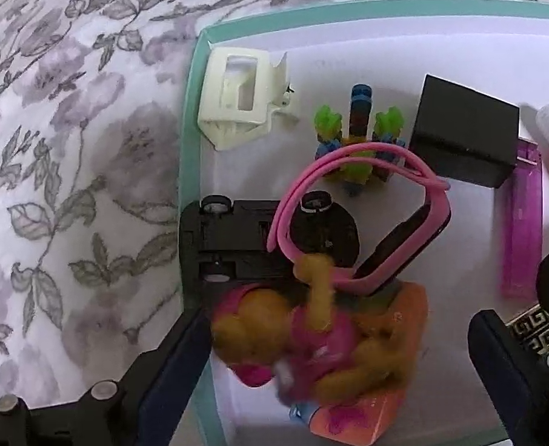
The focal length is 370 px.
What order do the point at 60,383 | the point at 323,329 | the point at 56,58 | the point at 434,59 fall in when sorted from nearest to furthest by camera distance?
1. the point at 323,329
2. the point at 60,383
3. the point at 434,59
4. the point at 56,58

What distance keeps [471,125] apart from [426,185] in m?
0.055

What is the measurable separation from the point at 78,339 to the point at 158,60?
7.44 inches

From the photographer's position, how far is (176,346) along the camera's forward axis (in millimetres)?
95

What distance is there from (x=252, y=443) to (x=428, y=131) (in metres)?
0.159

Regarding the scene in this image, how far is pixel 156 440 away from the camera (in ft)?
0.243

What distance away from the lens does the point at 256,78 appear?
0.183 metres

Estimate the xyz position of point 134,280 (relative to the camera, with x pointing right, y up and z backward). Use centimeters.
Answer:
(-7.5, -3.0, -18.7)

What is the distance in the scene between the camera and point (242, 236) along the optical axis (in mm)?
146

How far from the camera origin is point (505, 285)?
0.470 feet

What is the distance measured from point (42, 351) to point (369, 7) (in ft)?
0.927

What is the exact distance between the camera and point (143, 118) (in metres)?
0.223

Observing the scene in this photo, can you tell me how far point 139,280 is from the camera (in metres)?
0.187

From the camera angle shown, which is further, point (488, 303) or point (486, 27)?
point (486, 27)

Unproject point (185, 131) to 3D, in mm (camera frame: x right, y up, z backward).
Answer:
(-44, 44, -175)

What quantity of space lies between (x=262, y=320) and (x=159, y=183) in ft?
0.366

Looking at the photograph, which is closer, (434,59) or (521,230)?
(521,230)

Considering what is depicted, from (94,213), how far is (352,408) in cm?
17.6

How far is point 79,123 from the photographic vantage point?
236 millimetres

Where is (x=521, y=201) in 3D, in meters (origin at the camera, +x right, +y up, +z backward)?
(0.117, 0.010, -0.150)

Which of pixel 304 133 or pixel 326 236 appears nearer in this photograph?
pixel 326 236

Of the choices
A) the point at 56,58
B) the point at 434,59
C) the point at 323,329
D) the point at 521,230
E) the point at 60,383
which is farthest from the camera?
the point at 56,58

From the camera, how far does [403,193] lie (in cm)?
17.2
